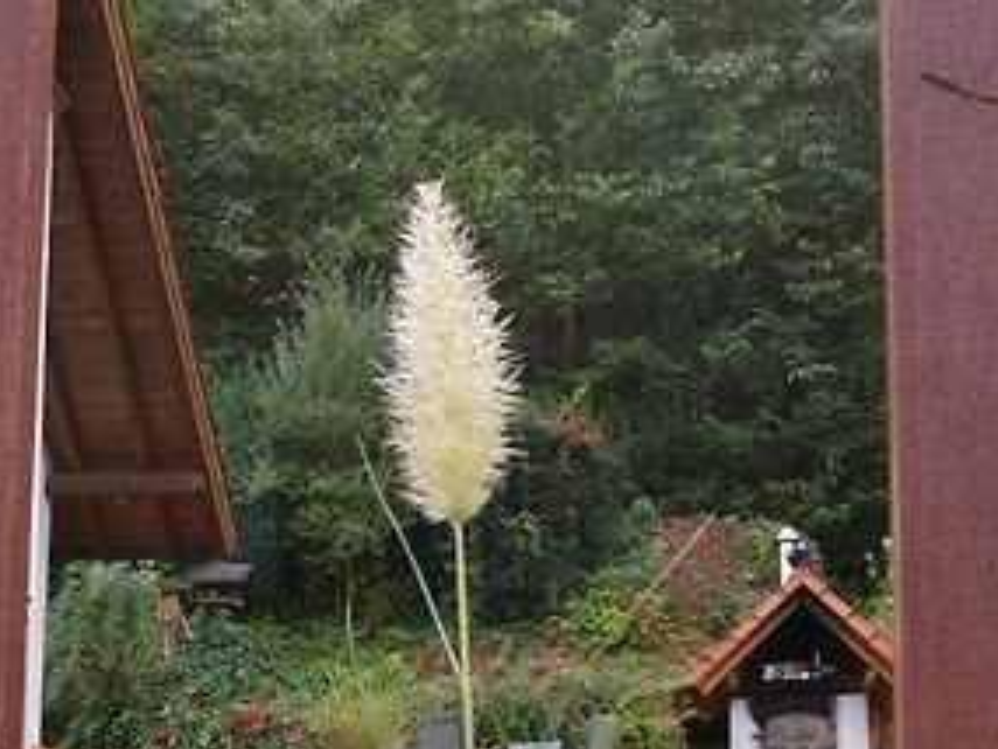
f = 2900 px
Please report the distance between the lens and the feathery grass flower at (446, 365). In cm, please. 313 cm
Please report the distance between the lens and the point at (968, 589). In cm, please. 302 cm
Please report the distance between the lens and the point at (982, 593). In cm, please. 302 cm
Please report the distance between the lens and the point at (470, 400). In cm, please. 313 cm
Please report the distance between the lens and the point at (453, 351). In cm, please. 313 cm
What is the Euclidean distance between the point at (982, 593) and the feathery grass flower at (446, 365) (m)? 0.63 m
